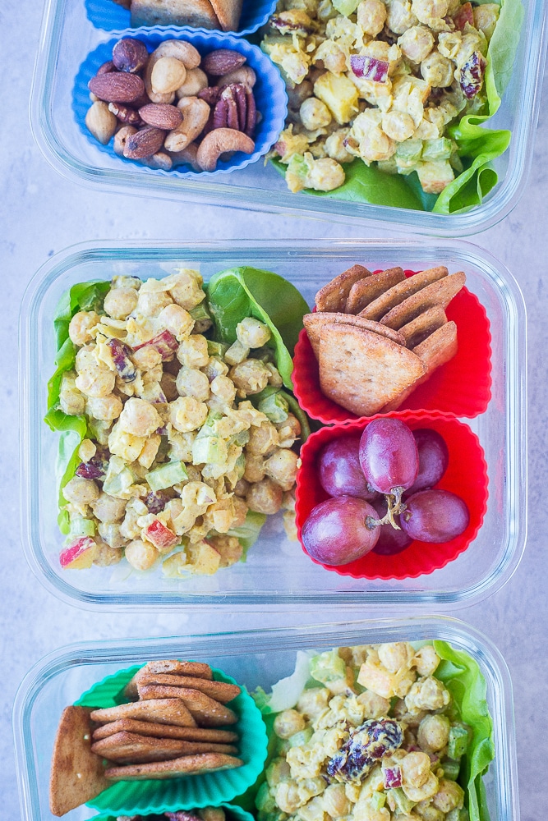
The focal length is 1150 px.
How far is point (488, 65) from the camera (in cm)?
46.0
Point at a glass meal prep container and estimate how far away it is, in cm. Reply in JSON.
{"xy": [275, 552], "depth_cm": 46.7}
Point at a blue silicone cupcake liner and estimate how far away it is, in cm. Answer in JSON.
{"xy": [204, 44], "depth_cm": 47.6}
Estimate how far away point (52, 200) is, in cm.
52.0
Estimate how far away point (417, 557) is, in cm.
44.8
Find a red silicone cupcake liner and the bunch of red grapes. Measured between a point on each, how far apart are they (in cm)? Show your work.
Red silicone cupcake liner: pixel (433, 392), depth ≈ 46.5 cm
Bunch of red grapes: pixel (382, 494), depth ≈ 43.7 cm
Gap across the image ≈ 4.6 cm
Depth gap = 46.5 - 43.7 = 2.8 cm
Distance = sqrt(gap across the image^2 + depth gap^2) = sqrt(4.6^2 + 2.8^2) = 5.4 cm
